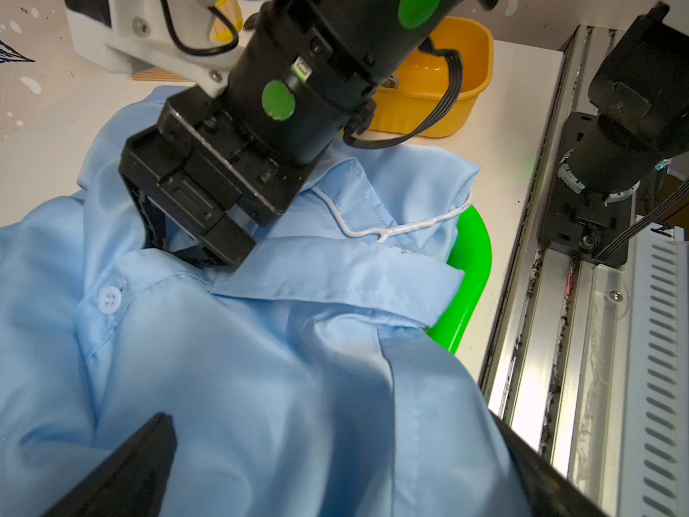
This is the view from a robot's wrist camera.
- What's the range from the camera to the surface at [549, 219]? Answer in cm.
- 33 cm
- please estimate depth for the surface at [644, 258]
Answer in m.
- 0.32 m
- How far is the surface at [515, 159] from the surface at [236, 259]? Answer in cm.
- 37 cm
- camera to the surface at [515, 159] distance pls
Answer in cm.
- 39 cm
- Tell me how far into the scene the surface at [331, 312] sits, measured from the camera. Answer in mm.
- 148 mm
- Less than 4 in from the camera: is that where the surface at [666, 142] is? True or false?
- False
